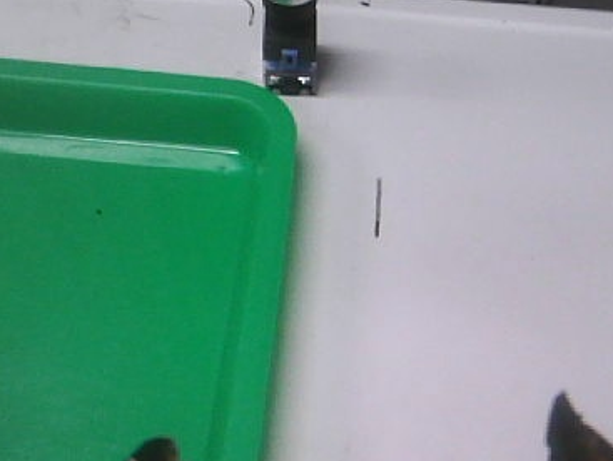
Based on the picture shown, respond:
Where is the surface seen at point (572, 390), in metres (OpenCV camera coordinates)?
(0.119, 0.072, 0.361)

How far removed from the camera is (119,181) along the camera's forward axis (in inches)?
16.66

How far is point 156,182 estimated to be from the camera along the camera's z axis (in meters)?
0.423

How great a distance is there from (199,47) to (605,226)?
0.247 meters

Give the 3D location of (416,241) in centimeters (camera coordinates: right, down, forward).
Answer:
(5.5, 0.5, 40.7)

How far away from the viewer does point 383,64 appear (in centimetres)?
48.0

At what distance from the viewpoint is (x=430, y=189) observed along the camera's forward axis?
1.403 feet

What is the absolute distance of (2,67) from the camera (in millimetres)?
426

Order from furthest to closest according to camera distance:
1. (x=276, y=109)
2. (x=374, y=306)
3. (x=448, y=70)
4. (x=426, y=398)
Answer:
(x=448, y=70), (x=276, y=109), (x=374, y=306), (x=426, y=398)

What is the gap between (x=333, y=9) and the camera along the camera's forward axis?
50.7 centimetres

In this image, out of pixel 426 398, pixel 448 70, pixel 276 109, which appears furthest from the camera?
pixel 448 70

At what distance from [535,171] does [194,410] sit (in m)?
0.219

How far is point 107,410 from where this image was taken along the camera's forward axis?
35.0 centimetres

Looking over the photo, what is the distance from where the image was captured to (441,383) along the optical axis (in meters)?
0.362

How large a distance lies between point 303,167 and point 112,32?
14.7cm

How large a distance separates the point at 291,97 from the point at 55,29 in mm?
143

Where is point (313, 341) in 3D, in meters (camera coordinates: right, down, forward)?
(0.003, 0.051, 0.373)

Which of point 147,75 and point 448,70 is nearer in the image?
point 147,75

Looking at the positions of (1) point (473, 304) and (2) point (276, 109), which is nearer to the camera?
(1) point (473, 304)

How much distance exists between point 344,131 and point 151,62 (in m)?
0.118

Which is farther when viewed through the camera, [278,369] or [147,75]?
[147,75]

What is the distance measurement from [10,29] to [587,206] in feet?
1.103

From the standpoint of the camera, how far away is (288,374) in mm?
362
